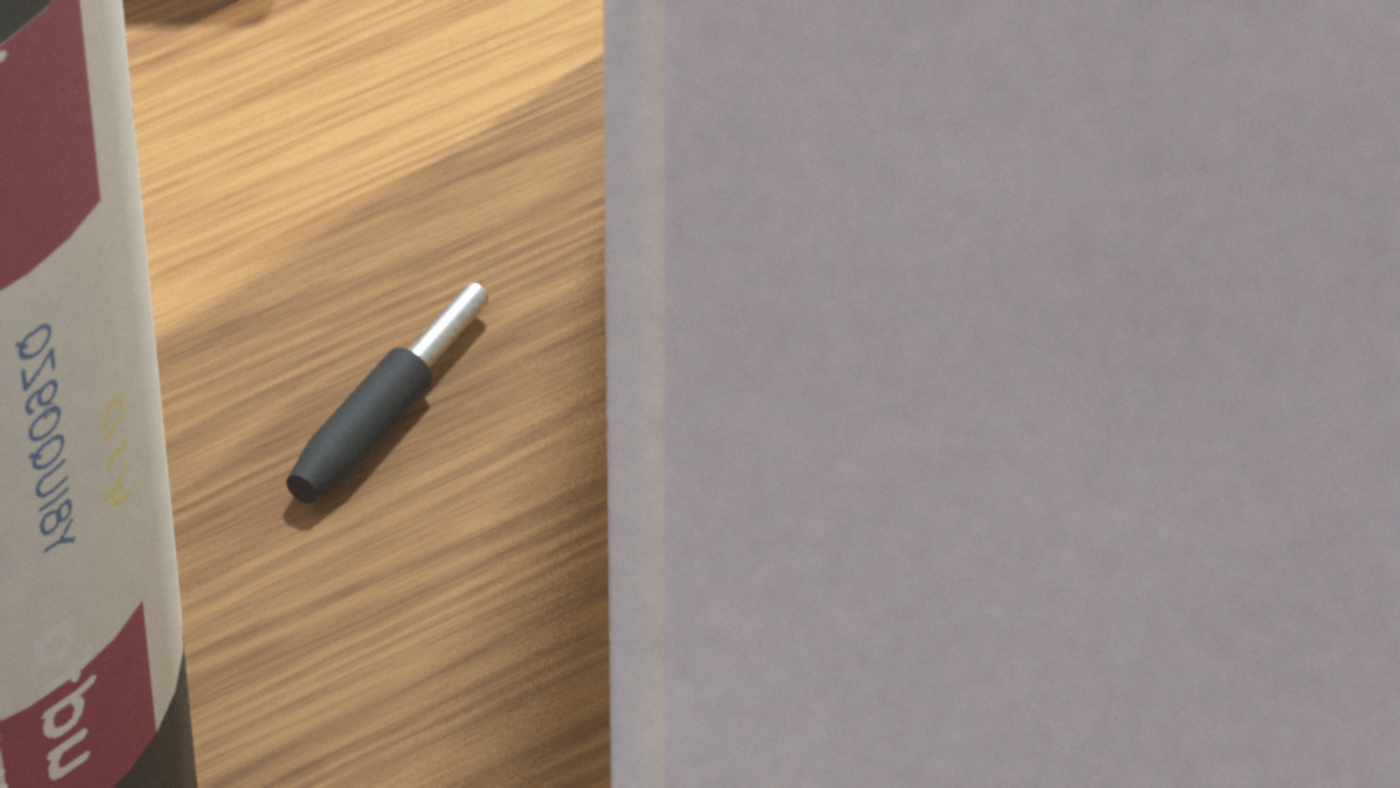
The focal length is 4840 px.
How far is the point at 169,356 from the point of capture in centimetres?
66.1

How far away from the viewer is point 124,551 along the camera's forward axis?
53.2 centimetres

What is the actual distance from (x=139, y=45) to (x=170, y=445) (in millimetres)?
86

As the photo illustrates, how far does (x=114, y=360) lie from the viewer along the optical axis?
0.52 metres

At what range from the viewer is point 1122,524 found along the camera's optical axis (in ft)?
1.19

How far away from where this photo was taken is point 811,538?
365 millimetres

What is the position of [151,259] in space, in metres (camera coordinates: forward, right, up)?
(0.676, -0.077, 0.019)

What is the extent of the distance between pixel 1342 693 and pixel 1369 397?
31 millimetres

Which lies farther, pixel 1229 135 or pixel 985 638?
pixel 985 638

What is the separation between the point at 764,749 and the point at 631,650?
13 mm

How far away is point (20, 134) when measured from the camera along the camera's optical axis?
48.1 centimetres

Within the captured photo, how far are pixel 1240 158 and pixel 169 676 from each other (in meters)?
0.24

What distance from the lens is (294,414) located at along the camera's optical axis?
65.3cm

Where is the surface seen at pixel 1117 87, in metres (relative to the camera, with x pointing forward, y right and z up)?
(0.335, 0.029, 0.021)

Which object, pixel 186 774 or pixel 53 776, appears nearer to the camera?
pixel 53 776

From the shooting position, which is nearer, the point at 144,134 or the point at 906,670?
the point at 906,670

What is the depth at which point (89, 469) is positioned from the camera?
20.36 inches
